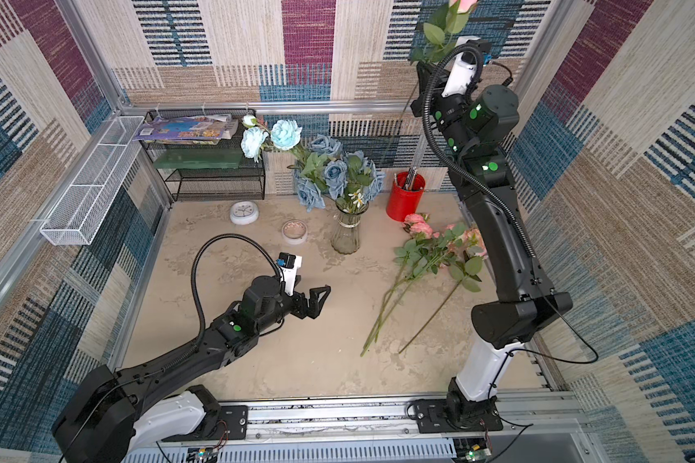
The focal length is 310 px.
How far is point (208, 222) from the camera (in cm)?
116.3
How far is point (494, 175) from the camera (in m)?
0.507
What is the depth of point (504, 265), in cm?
49.0
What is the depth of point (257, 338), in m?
0.618
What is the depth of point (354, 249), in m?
1.042
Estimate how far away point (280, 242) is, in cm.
109.5
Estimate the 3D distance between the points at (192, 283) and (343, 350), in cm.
45.9
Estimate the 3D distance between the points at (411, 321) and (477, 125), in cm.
60.5
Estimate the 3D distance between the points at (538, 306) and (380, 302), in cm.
47.5
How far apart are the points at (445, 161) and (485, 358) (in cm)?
37.2
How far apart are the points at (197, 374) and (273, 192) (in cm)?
82.3
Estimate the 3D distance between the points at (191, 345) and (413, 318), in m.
0.639
